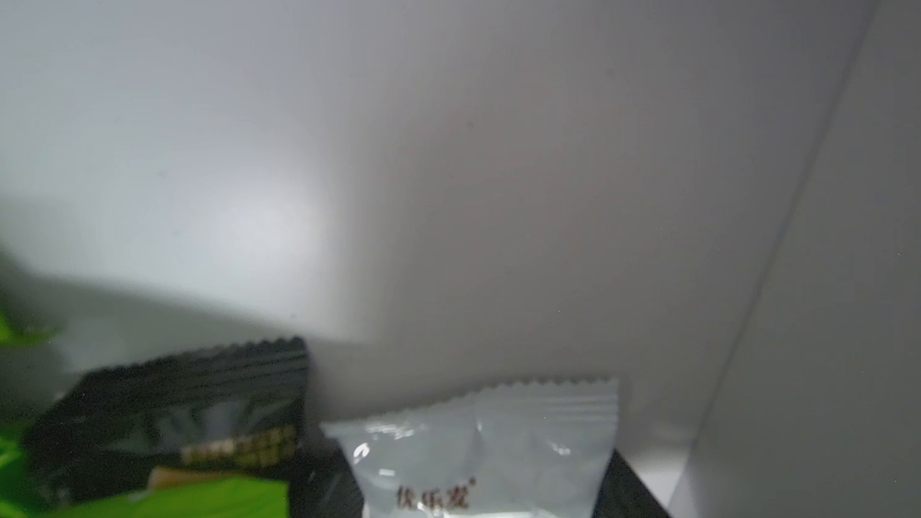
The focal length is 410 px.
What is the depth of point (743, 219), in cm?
6.6
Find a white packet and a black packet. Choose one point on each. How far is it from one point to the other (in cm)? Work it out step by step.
White packet: at (478, 472), depth ≈ 8.3 cm
Black packet: at (206, 409), depth ≈ 7.4 cm
Gap in the image plane ≈ 5.2 cm
Depth gap = 8.3 - 7.4 = 0.9 cm
Distance = √(gap in the image plane² + depth gap²) = √(5.2² + 0.9²) = 5.3 cm
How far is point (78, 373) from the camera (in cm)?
7.9
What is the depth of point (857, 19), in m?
0.052
